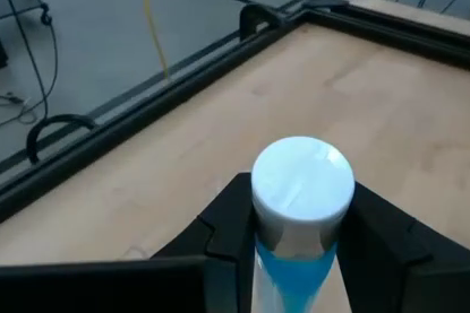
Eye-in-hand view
Tell me the distance from the camera to the white cap.

Approximately 82 mm

Set the gripper width for the white cap: how wide is it?

Approximately 21 mm

